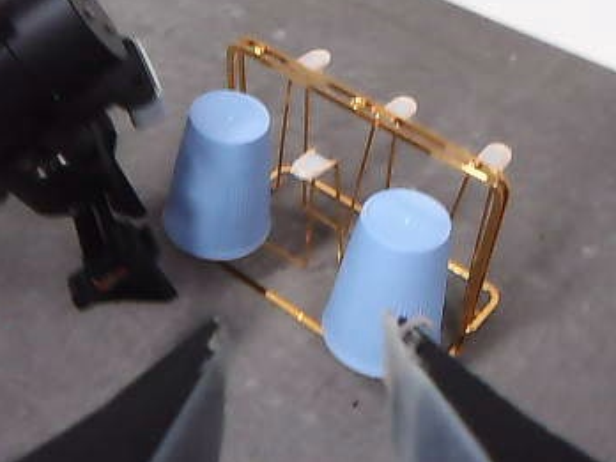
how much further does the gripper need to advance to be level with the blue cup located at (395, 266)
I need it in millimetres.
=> The axial distance from the jaws to the blue cup located at (395, 266) is 320 mm.
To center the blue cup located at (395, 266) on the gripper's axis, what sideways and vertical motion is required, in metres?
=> Aligning the claw with the blue cup located at (395, 266) in the gripper's own frame takes 0.04 m right and 0.14 m down.
